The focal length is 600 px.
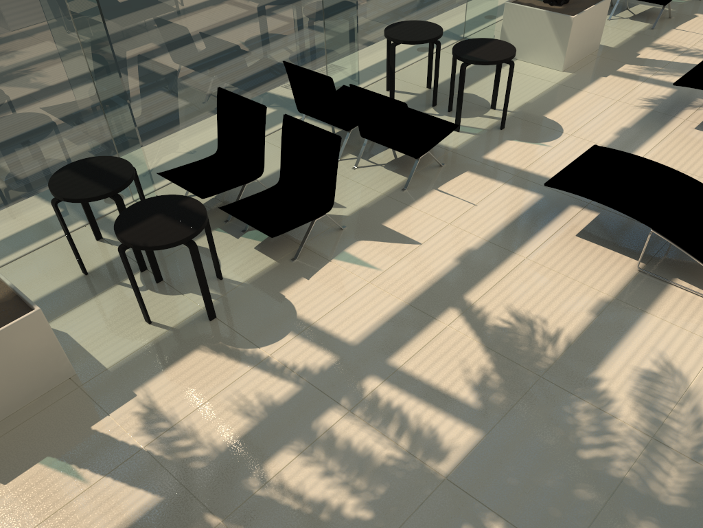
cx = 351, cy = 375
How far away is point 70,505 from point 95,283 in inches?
87.8

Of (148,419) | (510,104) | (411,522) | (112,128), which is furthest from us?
(510,104)

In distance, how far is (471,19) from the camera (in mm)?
8525

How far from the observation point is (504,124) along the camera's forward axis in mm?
6806

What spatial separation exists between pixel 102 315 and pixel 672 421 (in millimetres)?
4343

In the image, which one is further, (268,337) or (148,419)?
(268,337)

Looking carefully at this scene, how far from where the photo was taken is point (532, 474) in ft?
12.3

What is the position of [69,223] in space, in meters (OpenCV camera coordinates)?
(-2.67, -1.43, 5.67)

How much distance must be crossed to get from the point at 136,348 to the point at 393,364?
1.98 m

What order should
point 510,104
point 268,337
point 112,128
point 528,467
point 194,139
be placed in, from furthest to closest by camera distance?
1. point 510,104
2. point 194,139
3. point 112,128
4. point 268,337
5. point 528,467

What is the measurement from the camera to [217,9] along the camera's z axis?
5716mm

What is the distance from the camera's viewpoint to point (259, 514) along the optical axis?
142 inches

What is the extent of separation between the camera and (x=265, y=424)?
13.4 ft

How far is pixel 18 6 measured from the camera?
452cm

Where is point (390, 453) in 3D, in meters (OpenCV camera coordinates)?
(0.25, 0.50, 3.89)

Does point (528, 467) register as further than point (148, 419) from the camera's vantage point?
No

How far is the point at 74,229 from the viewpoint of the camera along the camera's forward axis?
18.8 feet

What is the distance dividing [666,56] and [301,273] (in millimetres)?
6488

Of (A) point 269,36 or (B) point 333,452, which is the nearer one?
(B) point 333,452

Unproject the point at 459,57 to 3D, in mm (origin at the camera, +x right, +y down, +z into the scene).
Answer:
(1145, -3364, 6338)

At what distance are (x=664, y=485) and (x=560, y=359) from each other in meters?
1.14

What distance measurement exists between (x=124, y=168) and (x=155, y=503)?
2877mm

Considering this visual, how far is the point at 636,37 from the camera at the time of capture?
28.2 feet
